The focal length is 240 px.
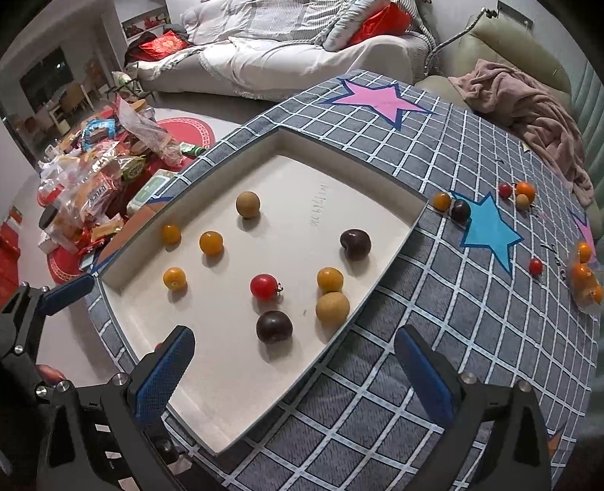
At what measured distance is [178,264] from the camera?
22.1 cm

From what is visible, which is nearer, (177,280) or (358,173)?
(177,280)

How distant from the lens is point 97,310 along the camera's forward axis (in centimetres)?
19.0

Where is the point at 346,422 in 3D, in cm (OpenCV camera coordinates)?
(3.6, 13.8, 14.7)

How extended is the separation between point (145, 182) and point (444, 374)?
0.702 m

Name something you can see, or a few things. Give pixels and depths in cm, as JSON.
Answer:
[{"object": "dark plum", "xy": [274, 326], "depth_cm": 16.7}]

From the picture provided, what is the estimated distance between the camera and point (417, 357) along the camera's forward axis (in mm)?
82

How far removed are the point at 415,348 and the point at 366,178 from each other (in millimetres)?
207

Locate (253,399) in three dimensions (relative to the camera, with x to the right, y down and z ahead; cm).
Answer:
(-3.8, 12.1, 15.7)

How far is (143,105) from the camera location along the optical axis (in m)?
0.564

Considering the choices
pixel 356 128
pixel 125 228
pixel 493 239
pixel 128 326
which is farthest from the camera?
pixel 356 128

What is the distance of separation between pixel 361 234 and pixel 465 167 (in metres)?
0.252

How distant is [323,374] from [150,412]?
141 millimetres

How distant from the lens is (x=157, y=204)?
263 mm

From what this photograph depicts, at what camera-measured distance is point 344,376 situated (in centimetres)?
16.8

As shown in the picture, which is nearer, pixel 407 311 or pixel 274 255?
pixel 407 311

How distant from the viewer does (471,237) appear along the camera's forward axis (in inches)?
9.09

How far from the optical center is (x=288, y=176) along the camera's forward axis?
0.912 feet
